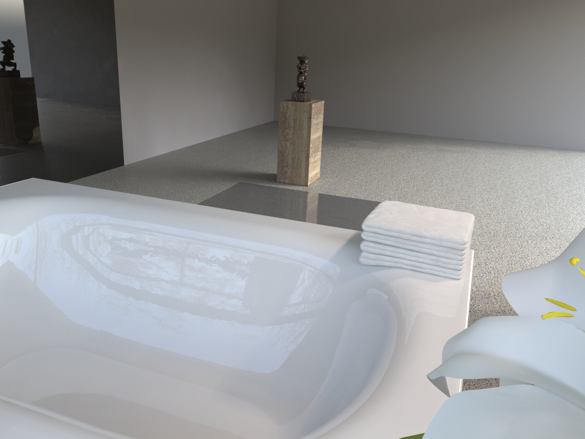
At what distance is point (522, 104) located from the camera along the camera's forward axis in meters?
6.73

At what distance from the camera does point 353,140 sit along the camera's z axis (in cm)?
662

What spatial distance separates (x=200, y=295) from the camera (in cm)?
186

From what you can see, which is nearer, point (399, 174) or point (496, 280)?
point (496, 280)

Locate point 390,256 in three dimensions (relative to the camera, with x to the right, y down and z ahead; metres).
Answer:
(0.30, 0.13, 1.56)

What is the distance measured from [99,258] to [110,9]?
10.1 feet

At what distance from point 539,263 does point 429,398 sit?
229cm

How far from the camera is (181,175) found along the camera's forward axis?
4.50 metres

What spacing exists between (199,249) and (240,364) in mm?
445

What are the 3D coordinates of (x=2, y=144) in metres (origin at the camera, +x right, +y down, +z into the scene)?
(-2.01, -0.48, 3.51)

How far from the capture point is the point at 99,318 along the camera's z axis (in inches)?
76.8

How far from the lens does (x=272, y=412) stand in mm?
1602

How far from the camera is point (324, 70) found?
24.7ft

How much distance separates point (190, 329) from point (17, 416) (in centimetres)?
97

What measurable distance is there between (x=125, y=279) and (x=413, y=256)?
1.11 metres

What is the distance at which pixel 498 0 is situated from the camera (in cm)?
649

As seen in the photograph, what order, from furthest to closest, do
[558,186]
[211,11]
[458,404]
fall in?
[211,11]
[558,186]
[458,404]

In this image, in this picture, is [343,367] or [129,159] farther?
[129,159]

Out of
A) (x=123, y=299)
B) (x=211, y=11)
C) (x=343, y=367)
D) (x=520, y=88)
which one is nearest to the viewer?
(x=343, y=367)

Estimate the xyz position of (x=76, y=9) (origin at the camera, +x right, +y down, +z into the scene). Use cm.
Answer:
(-168, -160, 395)

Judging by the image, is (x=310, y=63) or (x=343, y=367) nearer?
(x=343, y=367)

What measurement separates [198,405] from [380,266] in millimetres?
734

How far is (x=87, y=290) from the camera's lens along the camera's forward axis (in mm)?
1998
